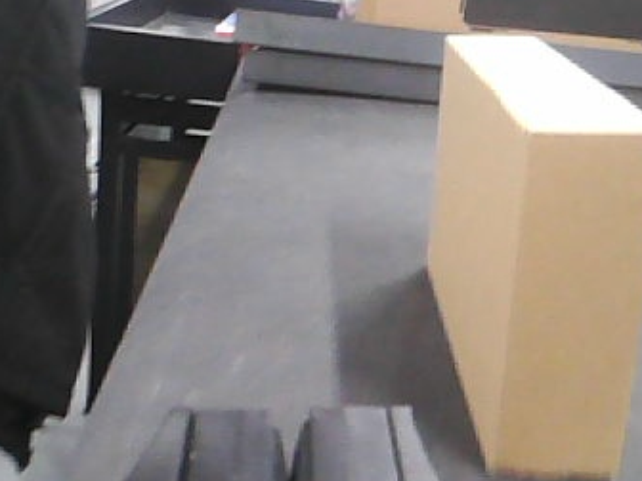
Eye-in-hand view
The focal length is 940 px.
Q1. If I'm looking through this camera, how far away is the point at (180, 466)?
A) 141 millimetres
B) 46 millimetres
C) 97 millimetres
D) 67 millimetres
A1. C) 97 millimetres

Q2. So which is further, the point at (299, 329) or the point at (256, 159)?
A) the point at (256, 159)
B) the point at (299, 329)
A2. A) the point at (256, 159)

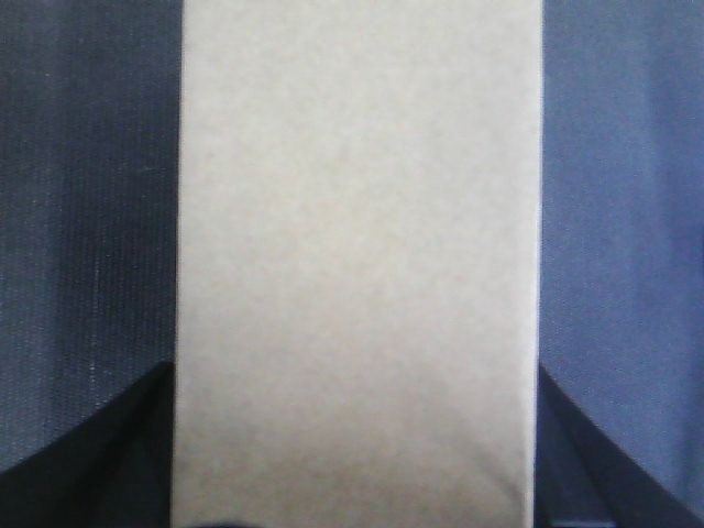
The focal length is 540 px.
Q3. If I'm looking through this camera, how far away is the point at (298, 432)?
A) 22 millimetres
B) 41 millimetres
C) 76 millimetres
D) 12 millimetres
A3. C) 76 millimetres

Q4. So which is further, the point at (134, 354) or the point at (415, 337)?
A) the point at (415, 337)
B) the point at (134, 354)
A4. B) the point at (134, 354)

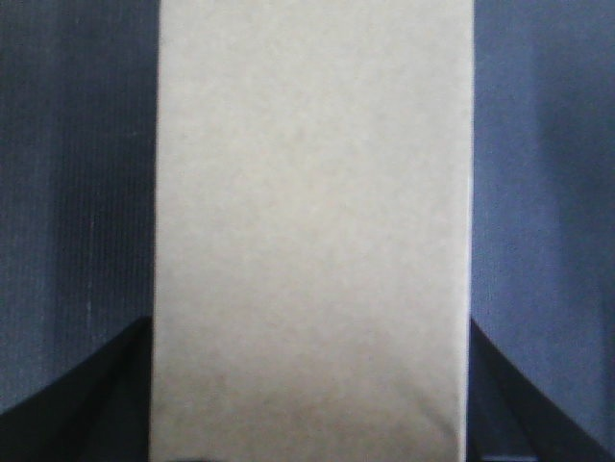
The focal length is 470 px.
Q5. If I'm looking through this camera, how far away is the point at (312, 218)?
A) 80 millimetres
B) 114 millimetres
C) 56 millimetres
A5. A) 80 millimetres

Q6. So which is further, the point at (29, 144) or the point at (92, 372)?
A) the point at (29, 144)
B) the point at (92, 372)
A6. A) the point at (29, 144)

